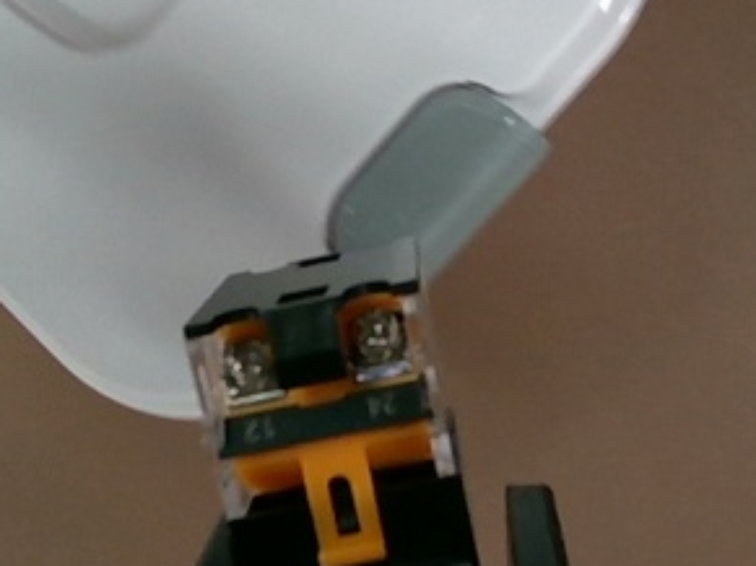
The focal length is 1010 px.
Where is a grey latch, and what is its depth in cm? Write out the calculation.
Position in the image: (448, 164)
Endpoints: (382, 142), (475, 229)
Size in the image = √((475 - 382)² + (229 - 142)²) = 127 px
Physical size ≈ 3.5 cm
Distance from the camera = focal length · physical size / size in the image = 1010 · 3.5 / 127 = 27.8 cm
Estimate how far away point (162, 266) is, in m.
0.30
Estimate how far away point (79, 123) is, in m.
0.30
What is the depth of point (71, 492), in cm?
47.1
